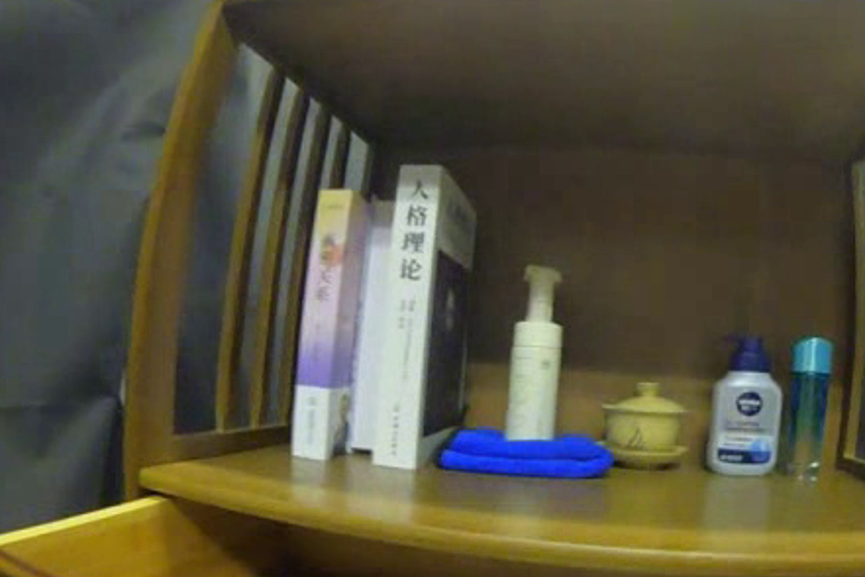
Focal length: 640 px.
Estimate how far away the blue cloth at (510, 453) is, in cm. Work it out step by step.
Real span ≈ 13.4 cm
Edges: (447, 448), (611, 461)
Span in pixels = √((611 - 447)² + (461 - 448)²) = 165 px
Depth = focal length × real span / span in pixels = 640 × 13.4 / 165 = 52.0 cm
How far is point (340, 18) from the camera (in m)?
0.404
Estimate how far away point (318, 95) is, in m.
0.549
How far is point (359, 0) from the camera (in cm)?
37.8
